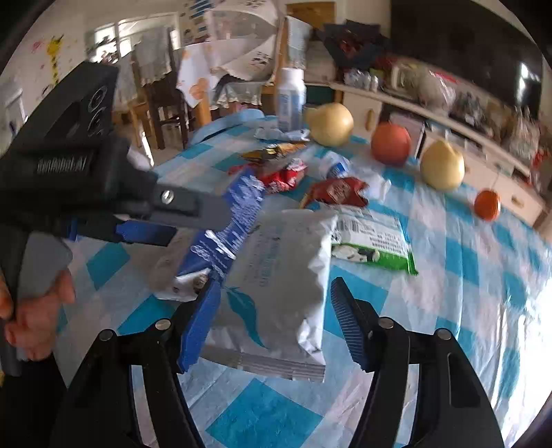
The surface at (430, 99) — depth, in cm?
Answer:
About 79.5 cm.
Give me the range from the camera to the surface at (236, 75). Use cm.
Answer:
About 105.6 cm.
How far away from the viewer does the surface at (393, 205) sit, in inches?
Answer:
About 9.3 in.
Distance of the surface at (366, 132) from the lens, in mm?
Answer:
About 1155 mm.
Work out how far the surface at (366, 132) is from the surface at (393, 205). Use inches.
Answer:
About 45.6 in.
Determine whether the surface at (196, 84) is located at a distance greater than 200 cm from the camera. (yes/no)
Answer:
No.
